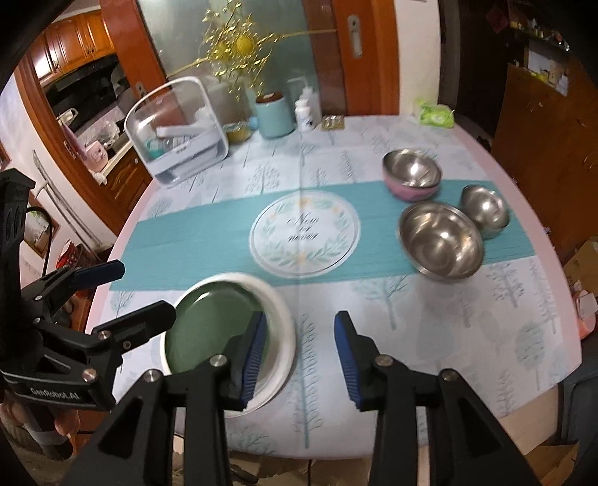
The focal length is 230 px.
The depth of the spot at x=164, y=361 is twenty-eight centimetres.
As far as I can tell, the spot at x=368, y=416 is twenty-three centimetres from the camera.
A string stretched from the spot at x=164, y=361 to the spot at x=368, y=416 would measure thirty centimetres.
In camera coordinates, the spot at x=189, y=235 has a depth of forty-seven centimetres.
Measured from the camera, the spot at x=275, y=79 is sixty centimetres away.
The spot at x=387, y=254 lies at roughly thirty-six centimetres from the camera.
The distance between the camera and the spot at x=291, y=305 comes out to thirty-four centimetres.
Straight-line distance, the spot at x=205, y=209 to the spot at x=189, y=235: eight centimetres.
